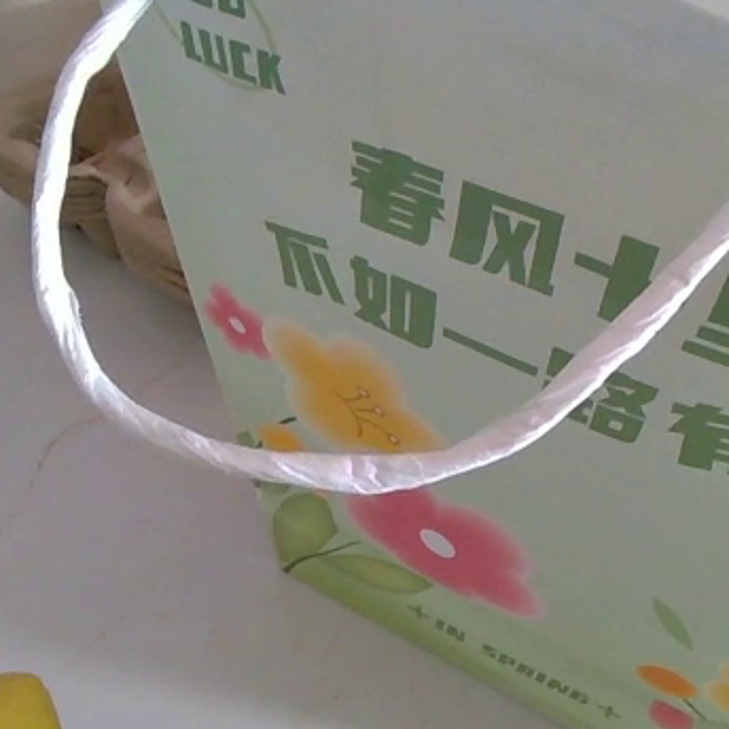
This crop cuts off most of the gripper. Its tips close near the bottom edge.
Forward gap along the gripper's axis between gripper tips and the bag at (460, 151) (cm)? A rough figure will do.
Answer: 7
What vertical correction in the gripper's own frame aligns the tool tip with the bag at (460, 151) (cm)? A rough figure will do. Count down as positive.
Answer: -5
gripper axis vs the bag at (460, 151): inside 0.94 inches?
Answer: No.
